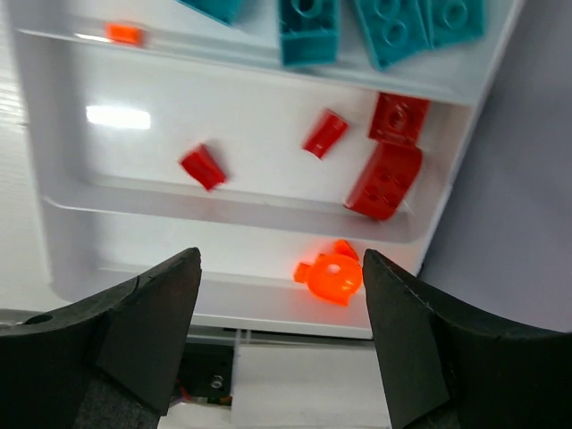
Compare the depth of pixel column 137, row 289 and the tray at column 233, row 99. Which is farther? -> The tray at column 233, row 99
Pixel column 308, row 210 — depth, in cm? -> 27 cm
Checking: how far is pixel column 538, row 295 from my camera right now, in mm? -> 228 mm
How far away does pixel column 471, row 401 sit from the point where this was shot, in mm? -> 62 mm
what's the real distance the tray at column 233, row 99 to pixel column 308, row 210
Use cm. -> 10 cm
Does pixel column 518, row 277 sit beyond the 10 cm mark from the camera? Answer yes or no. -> Yes
